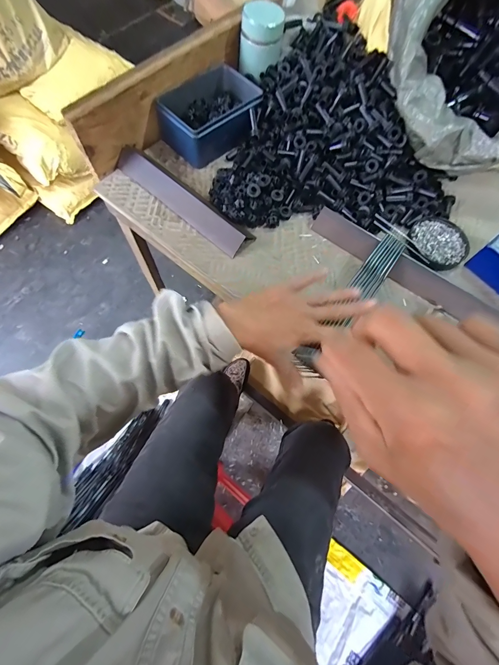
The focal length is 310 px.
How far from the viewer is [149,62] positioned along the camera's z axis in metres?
0.437

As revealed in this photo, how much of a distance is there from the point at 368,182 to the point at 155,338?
400 mm

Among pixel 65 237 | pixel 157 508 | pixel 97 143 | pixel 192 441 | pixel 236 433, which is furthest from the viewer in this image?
pixel 65 237

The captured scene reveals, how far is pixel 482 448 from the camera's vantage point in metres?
0.114

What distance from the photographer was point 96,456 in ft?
3.481

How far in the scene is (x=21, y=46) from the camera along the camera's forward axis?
122.3 centimetres

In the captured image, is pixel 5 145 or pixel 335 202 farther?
pixel 5 145

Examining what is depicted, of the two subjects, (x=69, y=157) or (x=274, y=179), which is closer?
(x=274, y=179)

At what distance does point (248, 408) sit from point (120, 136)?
0.920 meters

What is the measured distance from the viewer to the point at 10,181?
122.6 cm

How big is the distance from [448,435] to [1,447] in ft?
0.879

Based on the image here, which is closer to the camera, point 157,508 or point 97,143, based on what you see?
point 97,143

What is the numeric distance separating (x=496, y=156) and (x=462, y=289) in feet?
0.622

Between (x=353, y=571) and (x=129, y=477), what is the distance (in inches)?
34.07

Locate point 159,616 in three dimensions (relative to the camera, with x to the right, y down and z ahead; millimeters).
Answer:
(-66, 207, 228)

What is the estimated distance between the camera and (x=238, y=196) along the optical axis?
0.448m

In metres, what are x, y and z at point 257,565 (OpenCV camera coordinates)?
(0.012, 0.343, 0.459)

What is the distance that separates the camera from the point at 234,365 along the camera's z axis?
1027 mm

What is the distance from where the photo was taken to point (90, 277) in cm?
134.0

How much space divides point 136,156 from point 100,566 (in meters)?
0.506

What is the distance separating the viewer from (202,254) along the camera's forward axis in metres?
0.438

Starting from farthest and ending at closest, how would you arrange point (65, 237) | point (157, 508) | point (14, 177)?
1. point (65, 237)
2. point (14, 177)
3. point (157, 508)

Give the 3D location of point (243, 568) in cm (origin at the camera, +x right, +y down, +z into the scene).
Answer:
(-0.8, 30.7, 40.8)
